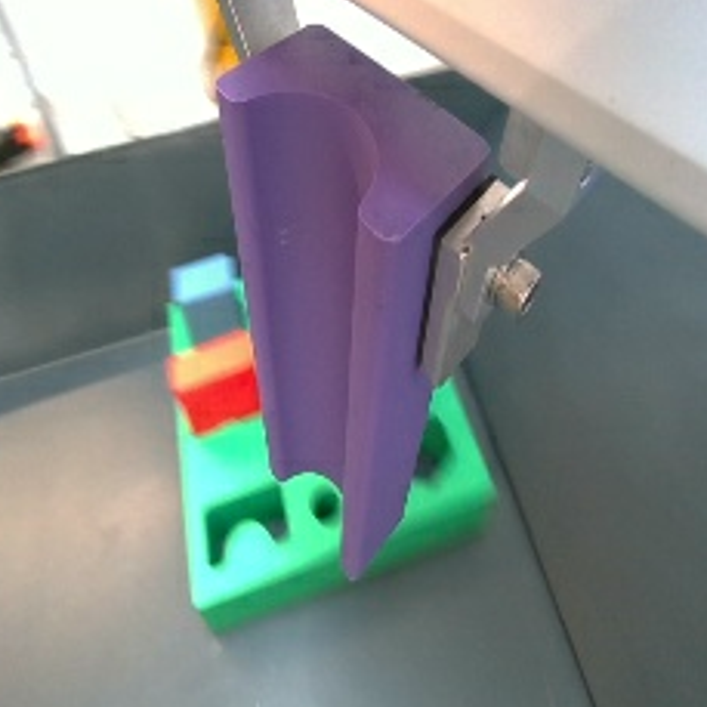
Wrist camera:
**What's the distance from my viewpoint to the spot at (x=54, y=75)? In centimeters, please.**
48.1 cm or so.

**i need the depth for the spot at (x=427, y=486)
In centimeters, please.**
Around 37.1 cm.

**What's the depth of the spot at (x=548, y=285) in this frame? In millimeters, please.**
424 mm or so.

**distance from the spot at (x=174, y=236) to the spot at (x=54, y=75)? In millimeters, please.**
Around 179 mm, point to point.

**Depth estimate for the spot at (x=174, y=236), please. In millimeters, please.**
Around 474 mm.

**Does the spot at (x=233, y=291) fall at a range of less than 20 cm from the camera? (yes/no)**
No

